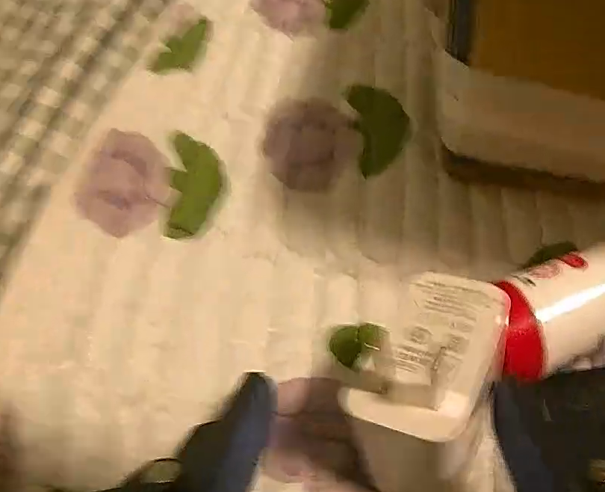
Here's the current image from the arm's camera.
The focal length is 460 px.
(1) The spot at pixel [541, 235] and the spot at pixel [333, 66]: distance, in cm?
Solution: 12.6 cm
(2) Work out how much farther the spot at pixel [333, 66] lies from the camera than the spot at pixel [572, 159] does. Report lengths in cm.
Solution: 7.2 cm
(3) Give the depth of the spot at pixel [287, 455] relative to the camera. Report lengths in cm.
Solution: 12.5 cm
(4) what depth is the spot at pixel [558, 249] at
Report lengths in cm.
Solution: 16.4 cm
